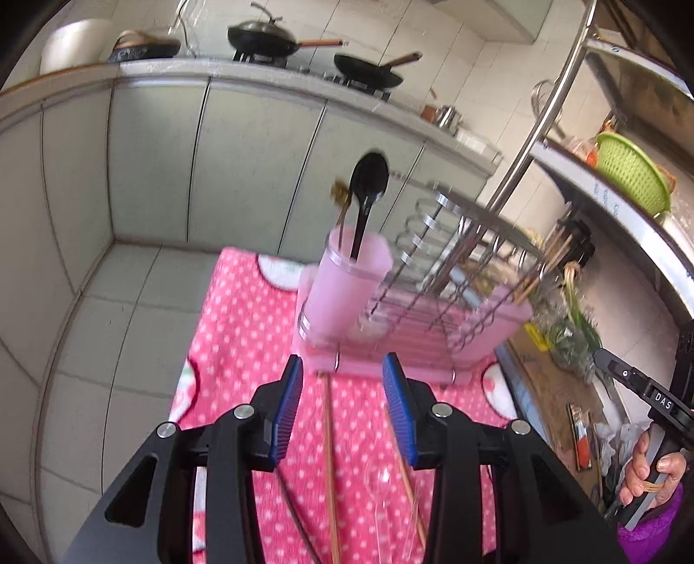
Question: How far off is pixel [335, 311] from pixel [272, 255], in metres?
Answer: That's roughly 0.927 m.

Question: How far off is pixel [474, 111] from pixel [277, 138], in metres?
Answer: That's roughly 1.058 m.

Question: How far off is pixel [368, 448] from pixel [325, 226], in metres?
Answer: That's roughly 0.921 m.

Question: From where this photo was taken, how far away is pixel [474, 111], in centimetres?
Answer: It's 105.3 cm away.

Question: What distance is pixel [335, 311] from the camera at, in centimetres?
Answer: Looks like 25.6 cm.

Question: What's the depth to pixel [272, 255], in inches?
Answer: The camera is 43.8 in from pixel [272, 255].

